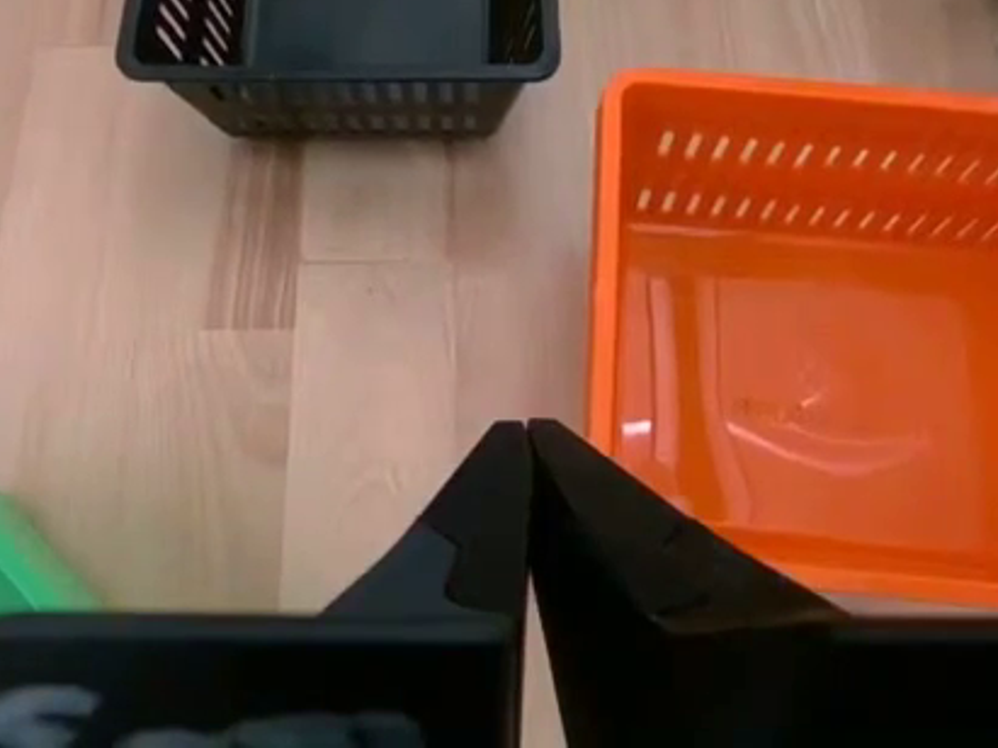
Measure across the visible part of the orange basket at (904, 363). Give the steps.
Real size ≈ 11.0 cm
Edge pixels: (892, 595), (928, 96)
Size in pixels = √((928 − 892)² + (595 − 96)²) = 500 px
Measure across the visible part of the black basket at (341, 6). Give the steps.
Real size ≈ 10.7 cm
Edge pixels: (127, 4), (554, 4)
Size in pixels = 554 − 127 = 427 px
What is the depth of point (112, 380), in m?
0.224
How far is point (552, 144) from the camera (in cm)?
24.6
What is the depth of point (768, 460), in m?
0.212
